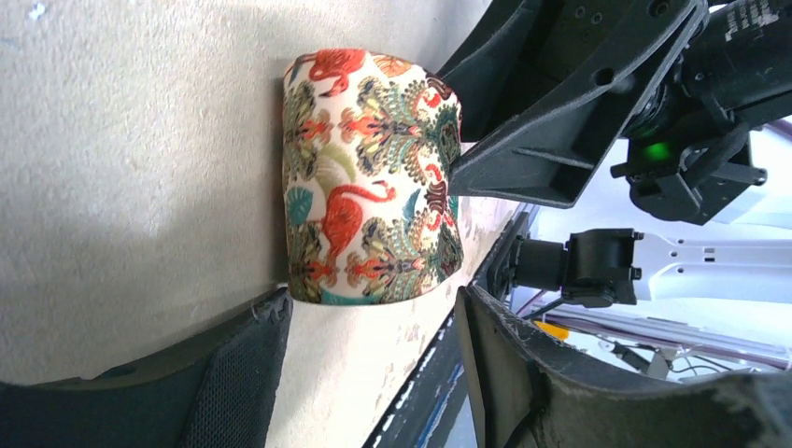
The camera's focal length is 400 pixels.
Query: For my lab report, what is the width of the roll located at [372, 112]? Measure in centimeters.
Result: 5.4
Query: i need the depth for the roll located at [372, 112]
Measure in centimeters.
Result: 12.3
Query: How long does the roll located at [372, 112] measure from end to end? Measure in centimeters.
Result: 7.7
